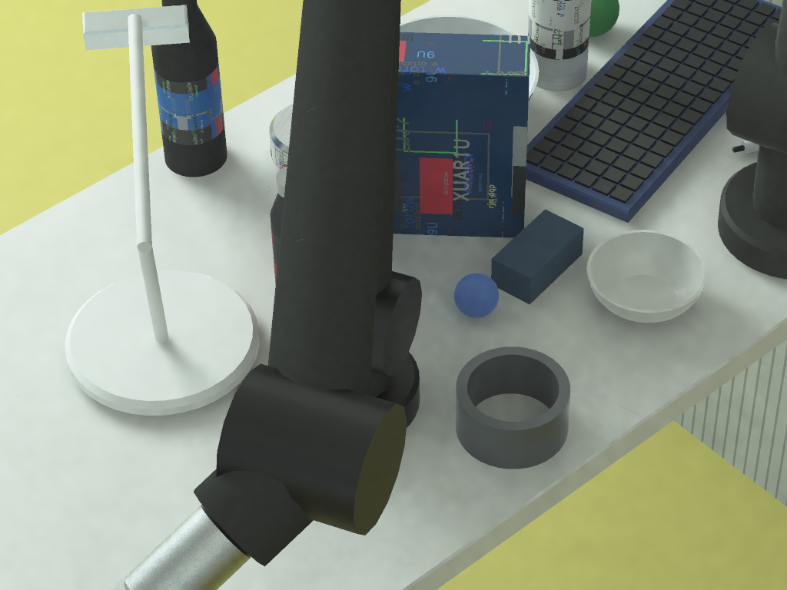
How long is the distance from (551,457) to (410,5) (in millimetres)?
1776

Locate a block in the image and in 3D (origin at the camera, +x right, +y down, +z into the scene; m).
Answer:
(537,256), at (0.128, -0.034, 1.922)

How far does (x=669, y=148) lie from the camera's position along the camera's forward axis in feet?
6.712

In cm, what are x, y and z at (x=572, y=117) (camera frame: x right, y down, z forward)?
(17.2, -17.1, 208.1)

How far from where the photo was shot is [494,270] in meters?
1.928

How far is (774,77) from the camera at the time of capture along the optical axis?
6.035ft

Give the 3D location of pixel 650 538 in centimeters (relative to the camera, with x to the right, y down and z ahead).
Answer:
(31.9, 30.2, 268.0)

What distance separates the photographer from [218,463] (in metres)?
1.305

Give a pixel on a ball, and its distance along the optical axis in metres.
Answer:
(476, 295), 1.885 metres

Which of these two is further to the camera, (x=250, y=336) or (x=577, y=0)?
(x=577, y=0)

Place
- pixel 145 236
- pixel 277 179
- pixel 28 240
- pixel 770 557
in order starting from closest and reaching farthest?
1. pixel 145 236
2. pixel 277 179
3. pixel 28 240
4. pixel 770 557

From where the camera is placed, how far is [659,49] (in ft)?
7.065

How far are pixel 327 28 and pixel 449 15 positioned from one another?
71.1 cm

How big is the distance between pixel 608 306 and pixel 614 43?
40.8cm

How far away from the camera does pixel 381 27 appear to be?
1.447 metres

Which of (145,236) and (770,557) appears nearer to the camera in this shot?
(145,236)

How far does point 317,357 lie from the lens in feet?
4.330

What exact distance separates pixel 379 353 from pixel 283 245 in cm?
36.3

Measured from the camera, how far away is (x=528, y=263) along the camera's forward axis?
191.6 centimetres
